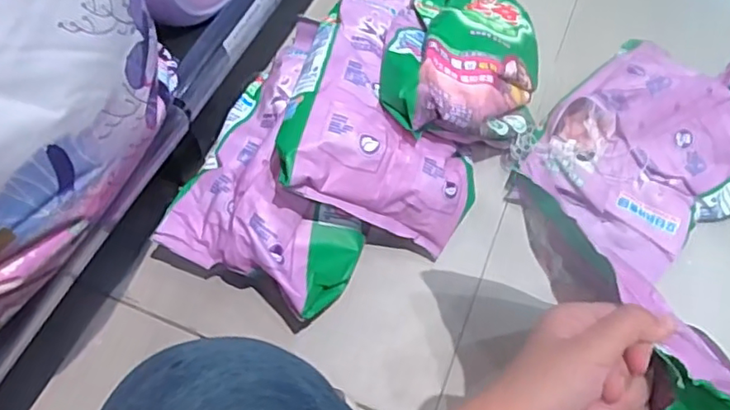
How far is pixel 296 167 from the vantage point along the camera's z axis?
0.548m

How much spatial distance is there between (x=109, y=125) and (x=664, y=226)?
0.544m

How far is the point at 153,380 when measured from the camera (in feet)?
1.088

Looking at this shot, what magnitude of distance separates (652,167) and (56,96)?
0.566 m

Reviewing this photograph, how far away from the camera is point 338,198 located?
576 millimetres

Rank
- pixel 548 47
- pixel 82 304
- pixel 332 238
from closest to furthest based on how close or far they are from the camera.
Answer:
pixel 82 304
pixel 332 238
pixel 548 47

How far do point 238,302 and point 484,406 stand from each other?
367 mm

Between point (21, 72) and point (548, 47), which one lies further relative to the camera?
point (548, 47)

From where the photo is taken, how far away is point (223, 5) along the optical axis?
21.65 inches

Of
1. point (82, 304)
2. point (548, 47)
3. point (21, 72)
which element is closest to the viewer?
point (21, 72)

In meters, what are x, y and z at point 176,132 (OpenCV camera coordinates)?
(-0.165, -0.065, 0.536)

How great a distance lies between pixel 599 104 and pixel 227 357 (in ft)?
1.580

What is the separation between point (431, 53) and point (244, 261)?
0.920 ft

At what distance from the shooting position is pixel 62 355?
1.883ft

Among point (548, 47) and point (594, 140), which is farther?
point (548, 47)

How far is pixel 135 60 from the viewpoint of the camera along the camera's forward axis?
1.307 ft

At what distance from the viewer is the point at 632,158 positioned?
63.5cm

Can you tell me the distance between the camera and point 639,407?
31.5 centimetres

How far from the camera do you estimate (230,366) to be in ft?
1.097

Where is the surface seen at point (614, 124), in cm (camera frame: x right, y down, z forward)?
(27.4, -8.8, 63.6)

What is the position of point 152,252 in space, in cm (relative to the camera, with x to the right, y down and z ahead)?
(-21.9, 4.8, 63.9)

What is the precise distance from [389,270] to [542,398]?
0.336 m

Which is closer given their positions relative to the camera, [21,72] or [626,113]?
[21,72]
